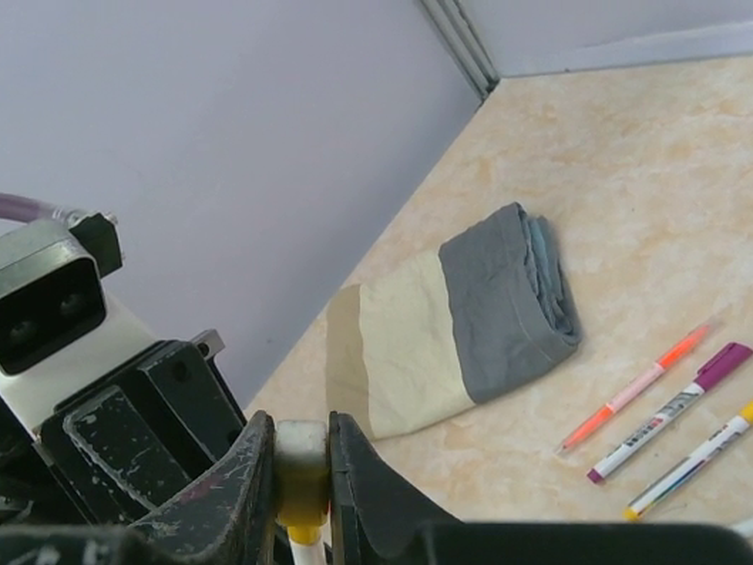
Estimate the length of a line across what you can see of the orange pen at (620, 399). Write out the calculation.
Actual span ≈ 15.2 cm
Edge pixels: (558, 453), (714, 320)
Span in the image = √((714 − 558)² + (453 − 320)²) = 205 px
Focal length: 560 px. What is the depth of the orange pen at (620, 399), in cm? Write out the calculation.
Depth = focal length × actual span / span in the image = 560 × 15.2 / 205 = 41.5 cm
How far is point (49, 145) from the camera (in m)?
0.64
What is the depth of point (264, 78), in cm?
71.7
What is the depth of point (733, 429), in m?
0.36
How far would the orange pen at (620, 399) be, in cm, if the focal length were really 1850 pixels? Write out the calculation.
Depth = focal length × actual span / span in the image = 1850 × 15.2 / 205 = 137.2 cm
